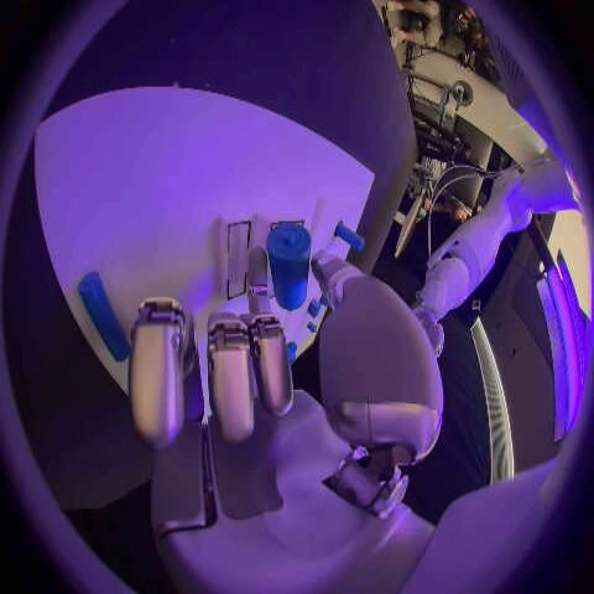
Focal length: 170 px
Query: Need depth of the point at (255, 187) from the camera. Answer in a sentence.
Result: The point at (255, 187) appears at a camera distance of 11.7 cm.
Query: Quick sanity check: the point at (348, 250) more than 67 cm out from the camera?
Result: No.
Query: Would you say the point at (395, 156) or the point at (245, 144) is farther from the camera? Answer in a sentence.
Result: Of the point at (395, 156) and the point at (245, 144), the more distant from the viewpoint is the point at (395, 156).
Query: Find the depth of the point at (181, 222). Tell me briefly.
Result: The point at (181, 222) is at a depth of 8.8 cm.
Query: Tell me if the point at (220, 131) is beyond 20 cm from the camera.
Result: No.
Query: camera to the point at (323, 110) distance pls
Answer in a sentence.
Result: The point at (323, 110) appears at a camera distance of 11.9 cm.
